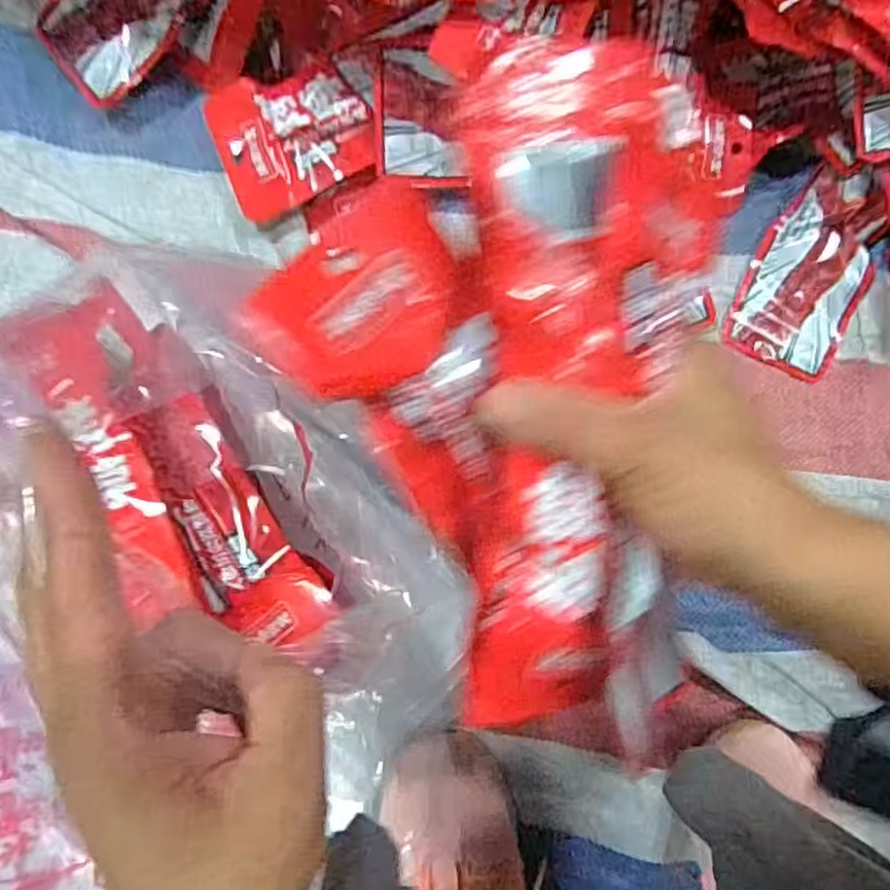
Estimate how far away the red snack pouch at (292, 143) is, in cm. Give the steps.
Edges: (211, 139), (377, 78)
Real size ≈ 11.4 cm
Apparent size = √((377 − 211)² + (139 − 78)²) = 177 px
Focal length ≈ 720 px
Depth = focal length × real size ÷ apparent size = 720 × 11.4 ÷ 177 = 46.4 cm
